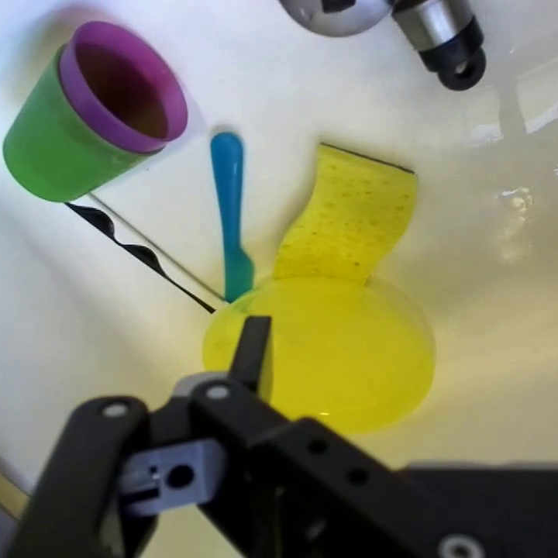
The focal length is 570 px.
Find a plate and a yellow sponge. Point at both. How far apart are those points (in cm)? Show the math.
Plate: pixel (349, 357), depth ~ 46.6 cm
Yellow sponge: pixel (349, 212), depth ~ 38.7 cm
Gap across the image ~ 10.9 cm
Depth gap = 46.6 - 38.7 = 7.9 cm
Total distance = sqrt(gap across the image**2 + depth gap**2) = sqrt(10.9**2 + 7.9**2) = 13.5 cm
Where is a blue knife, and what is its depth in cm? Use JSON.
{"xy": [229, 210], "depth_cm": 41.5}
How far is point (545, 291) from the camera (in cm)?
43.5
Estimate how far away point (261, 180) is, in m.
0.401
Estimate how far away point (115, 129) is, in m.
0.307
